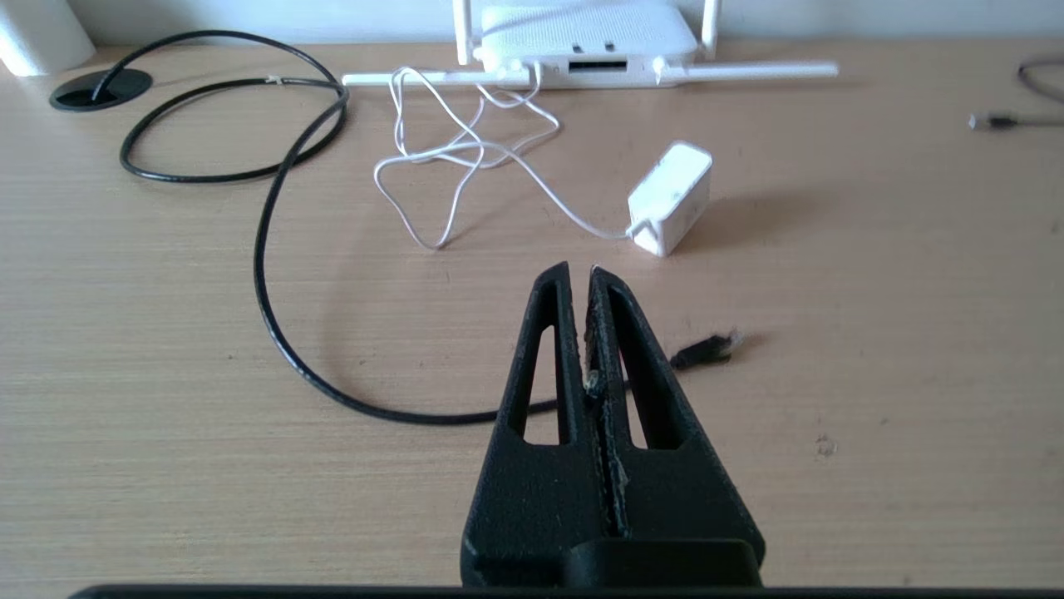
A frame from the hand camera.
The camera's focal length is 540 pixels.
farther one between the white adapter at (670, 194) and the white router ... the white router
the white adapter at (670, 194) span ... 6.8 cm
